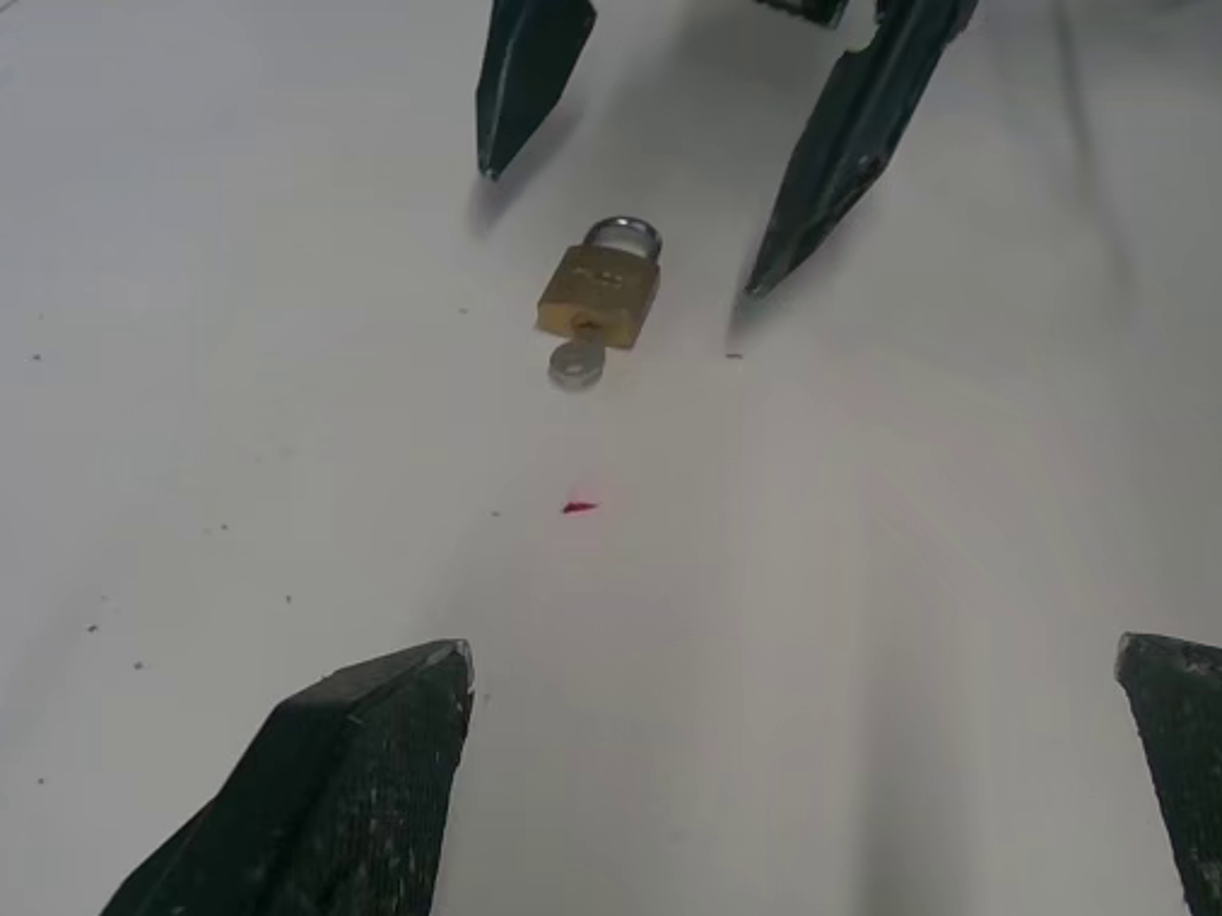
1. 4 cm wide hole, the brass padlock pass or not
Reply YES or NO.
YES
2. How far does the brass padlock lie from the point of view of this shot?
21 cm
